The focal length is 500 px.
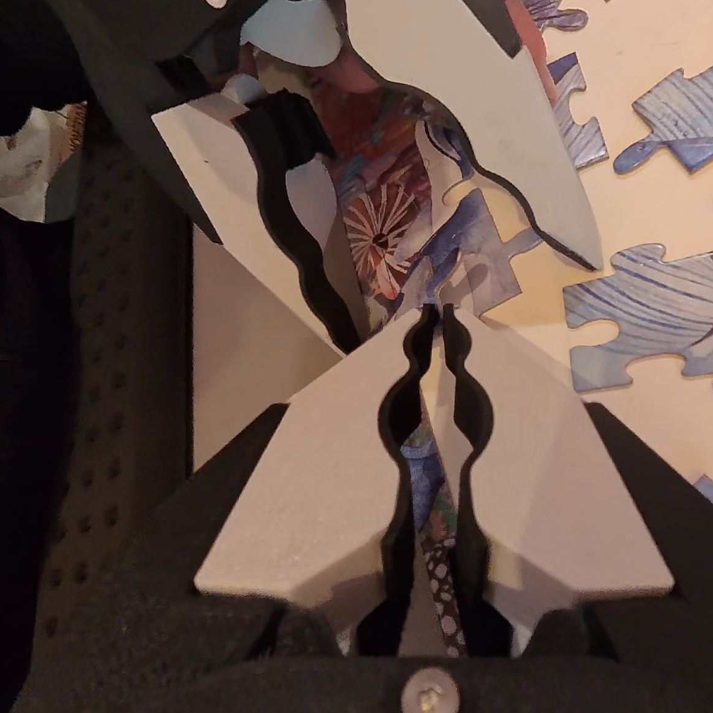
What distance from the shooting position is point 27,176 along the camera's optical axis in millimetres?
2215

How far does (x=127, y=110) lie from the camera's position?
0.153 meters

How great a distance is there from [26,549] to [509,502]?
0.283m

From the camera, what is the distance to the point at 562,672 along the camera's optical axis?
4.9 cm

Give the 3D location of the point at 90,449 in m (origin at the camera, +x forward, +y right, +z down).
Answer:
(0.275, -0.128, 0.047)

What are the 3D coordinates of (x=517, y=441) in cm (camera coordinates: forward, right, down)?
(8.3, 2.9, 1.5)

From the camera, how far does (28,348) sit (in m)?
0.289

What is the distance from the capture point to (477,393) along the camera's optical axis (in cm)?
9.6

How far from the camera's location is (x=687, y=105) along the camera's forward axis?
139 mm

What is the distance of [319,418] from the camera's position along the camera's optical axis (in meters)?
0.093

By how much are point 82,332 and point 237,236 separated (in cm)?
18.2

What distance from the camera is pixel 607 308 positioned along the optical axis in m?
0.142

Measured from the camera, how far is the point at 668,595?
5.7 centimetres

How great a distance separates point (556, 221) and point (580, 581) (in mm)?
101

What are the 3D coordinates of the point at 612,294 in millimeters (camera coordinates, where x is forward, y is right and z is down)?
(142, 80, -19)
